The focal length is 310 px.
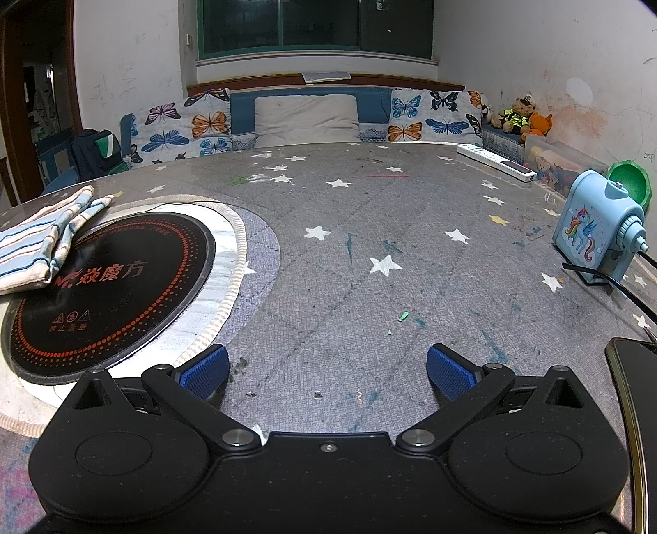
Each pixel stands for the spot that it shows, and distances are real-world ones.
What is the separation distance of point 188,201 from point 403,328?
25.9 centimetres

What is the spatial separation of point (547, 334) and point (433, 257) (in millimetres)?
100

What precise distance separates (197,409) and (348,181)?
30.9cm

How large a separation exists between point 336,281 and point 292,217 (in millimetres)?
98

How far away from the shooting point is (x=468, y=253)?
219 mm

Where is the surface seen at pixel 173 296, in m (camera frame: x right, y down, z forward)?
(-0.099, 0.014, 0.178)

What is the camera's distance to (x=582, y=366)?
0.128m

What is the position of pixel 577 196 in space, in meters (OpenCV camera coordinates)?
(0.210, -0.067, 0.189)

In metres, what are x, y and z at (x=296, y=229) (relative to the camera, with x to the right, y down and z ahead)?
(-0.026, -0.037, 0.246)

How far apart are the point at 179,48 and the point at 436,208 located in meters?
2.015

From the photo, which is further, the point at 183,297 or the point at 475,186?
the point at 475,186

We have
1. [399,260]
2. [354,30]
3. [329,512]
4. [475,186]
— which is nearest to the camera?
[329,512]

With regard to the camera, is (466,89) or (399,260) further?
(466,89)

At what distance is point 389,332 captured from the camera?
0.158 metres

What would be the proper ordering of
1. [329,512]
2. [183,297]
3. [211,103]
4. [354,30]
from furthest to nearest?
[354,30], [211,103], [183,297], [329,512]

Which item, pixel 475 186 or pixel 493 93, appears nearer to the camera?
pixel 475 186

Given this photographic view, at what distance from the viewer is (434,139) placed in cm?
159.8

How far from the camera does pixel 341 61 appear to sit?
2031 millimetres

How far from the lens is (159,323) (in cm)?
15.9

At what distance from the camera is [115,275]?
19.5cm

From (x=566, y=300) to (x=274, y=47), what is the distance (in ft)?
8.857

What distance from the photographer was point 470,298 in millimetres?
179

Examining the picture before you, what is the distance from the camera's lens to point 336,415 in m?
0.120
